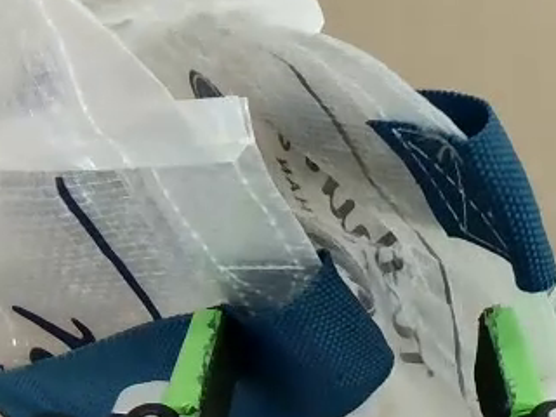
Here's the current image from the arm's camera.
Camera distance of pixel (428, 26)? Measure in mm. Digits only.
494
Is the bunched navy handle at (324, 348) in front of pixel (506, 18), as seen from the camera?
Yes
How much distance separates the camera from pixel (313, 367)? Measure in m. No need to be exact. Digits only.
0.14
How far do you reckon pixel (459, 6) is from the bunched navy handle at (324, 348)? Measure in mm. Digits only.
453
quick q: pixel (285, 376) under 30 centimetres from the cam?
Yes
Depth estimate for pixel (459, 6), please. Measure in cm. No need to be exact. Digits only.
51
